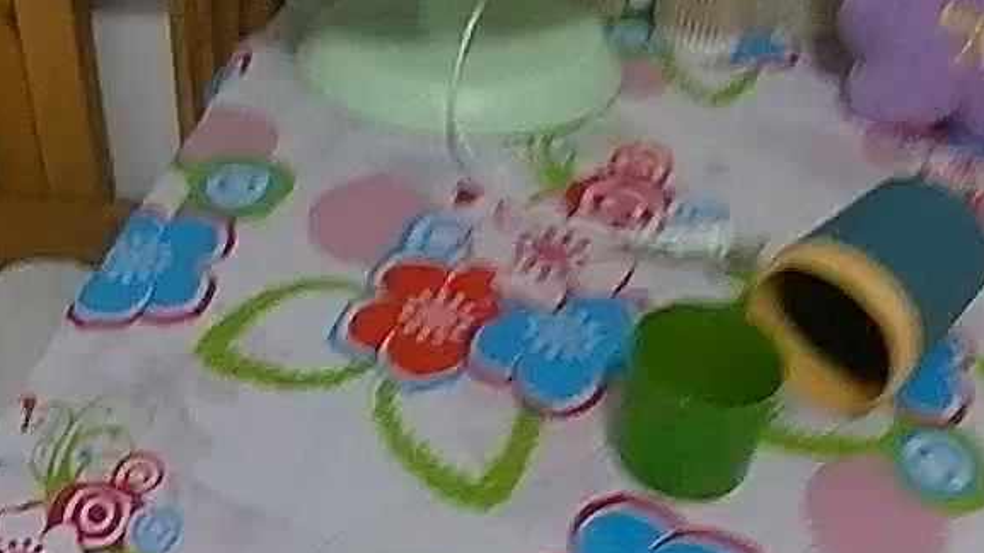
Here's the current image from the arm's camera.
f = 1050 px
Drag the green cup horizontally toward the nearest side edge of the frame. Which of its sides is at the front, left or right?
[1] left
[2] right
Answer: 2
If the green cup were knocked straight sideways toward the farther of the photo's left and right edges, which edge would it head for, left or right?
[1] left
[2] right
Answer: 1
